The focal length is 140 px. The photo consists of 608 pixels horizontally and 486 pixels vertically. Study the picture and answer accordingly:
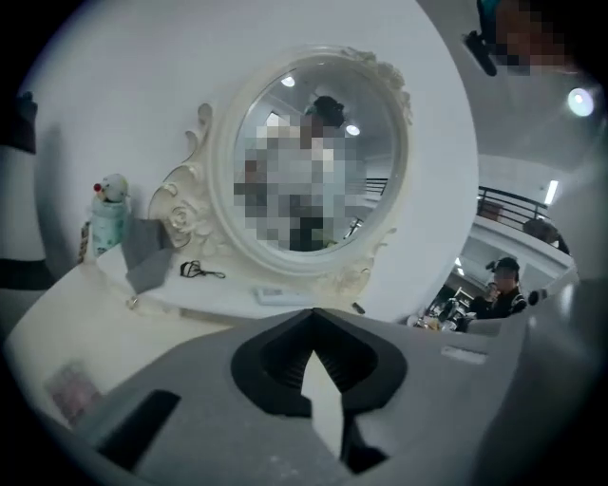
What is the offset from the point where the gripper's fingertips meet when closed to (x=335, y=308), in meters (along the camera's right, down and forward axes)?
(0.076, 0.161, 0.318)

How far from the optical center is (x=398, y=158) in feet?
1.31

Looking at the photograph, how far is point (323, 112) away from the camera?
11.87 inches

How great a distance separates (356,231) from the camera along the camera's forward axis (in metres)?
0.46

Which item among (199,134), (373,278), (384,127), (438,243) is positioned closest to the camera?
(199,134)

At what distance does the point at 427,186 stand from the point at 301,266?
60.3cm

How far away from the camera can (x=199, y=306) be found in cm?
20.0

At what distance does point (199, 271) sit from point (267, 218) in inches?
7.85

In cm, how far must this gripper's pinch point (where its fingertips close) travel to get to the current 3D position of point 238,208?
27.2

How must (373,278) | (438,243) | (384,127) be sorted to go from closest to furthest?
(384,127) < (373,278) < (438,243)

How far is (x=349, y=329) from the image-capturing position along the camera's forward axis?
0.230 ft

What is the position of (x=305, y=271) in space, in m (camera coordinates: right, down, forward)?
(-0.011, 0.082, 0.382)

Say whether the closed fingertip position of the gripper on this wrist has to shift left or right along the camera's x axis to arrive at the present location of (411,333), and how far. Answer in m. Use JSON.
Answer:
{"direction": "right", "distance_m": 0.043}

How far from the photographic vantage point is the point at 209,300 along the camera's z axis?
0.725 feet

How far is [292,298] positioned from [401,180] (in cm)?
48.5

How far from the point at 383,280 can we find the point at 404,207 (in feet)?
1.08

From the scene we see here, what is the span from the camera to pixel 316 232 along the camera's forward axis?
0.42 metres

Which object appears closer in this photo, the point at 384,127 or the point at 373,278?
the point at 384,127

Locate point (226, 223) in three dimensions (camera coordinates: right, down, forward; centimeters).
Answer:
(-17.2, -3.6, 27.3)

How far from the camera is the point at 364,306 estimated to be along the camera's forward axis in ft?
2.02

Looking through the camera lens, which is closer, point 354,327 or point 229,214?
point 354,327

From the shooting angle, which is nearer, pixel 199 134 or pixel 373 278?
pixel 199 134

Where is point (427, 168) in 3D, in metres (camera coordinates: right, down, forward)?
(0.475, -0.291, 0.442)

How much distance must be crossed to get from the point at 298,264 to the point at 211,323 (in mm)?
254

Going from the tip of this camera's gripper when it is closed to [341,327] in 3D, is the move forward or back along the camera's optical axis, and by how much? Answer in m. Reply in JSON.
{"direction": "back", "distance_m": 0.037}

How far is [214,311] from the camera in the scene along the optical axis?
0.21 m

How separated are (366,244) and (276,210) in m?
0.28
